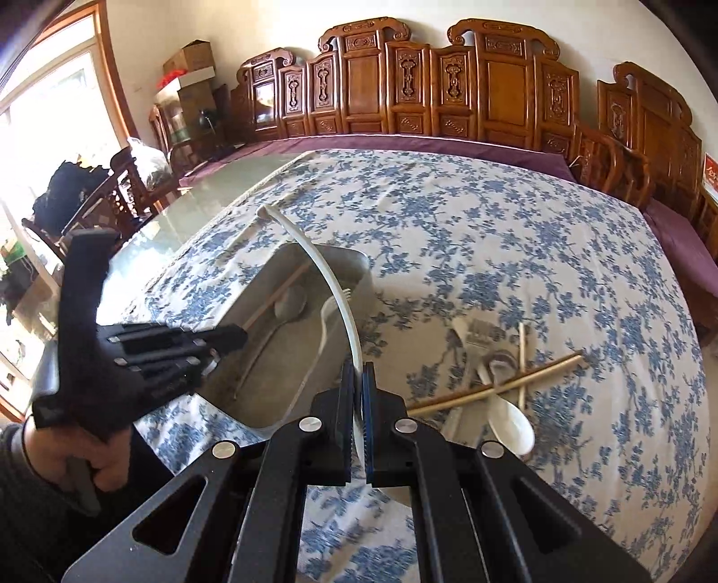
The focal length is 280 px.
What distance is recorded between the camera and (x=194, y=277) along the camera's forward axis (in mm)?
415

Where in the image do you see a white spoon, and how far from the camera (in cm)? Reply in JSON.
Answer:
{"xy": [512, 422], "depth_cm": 20.1}

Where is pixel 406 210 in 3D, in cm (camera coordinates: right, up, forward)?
(8.3, 15.7, 44.5)

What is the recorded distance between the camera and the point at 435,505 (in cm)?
4.8

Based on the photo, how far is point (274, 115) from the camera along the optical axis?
1.42 m

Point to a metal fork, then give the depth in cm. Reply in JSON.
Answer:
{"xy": [480, 337], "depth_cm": 26.6}

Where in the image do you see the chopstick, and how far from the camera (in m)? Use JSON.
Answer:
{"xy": [274, 296], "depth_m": 0.331}

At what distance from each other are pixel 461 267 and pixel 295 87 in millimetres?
1615

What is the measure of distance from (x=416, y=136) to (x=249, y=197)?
0.91 metres

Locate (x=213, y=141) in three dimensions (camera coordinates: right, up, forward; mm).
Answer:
(-986, 1111, 1472)

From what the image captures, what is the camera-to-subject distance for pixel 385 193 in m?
0.49

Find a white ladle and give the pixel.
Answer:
(332, 278)

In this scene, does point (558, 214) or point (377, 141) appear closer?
point (558, 214)

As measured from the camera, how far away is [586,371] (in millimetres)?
211

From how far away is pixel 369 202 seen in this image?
0.48 meters

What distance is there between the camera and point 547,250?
334 millimetres

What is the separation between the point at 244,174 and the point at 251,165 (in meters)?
0.08

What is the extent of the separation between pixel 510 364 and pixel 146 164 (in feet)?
7.17

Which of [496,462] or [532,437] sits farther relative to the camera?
[532,437]

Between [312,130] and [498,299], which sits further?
[312,130]

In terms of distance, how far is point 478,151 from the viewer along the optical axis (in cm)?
91.0
